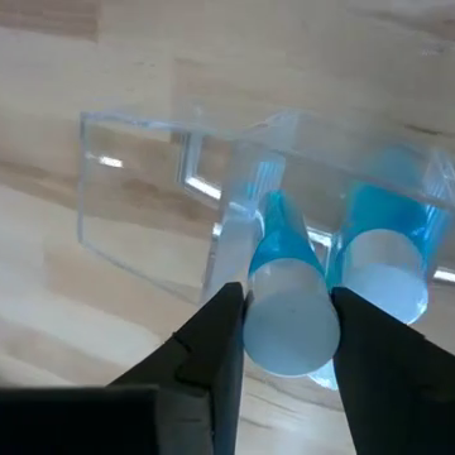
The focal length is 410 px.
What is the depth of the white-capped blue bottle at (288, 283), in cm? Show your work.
Physical size ≈ 1.8 cm
Edge pixels: (249, 283), (325, 283)
Size in the image = 325 - 249 = 76 px
Distance from the camera = focal length · physical size / size in the image = 410 · 1.8 / 76 = 9.7 cm
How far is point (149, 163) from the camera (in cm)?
23.6
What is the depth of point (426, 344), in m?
0.073
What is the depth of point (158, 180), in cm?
23.8
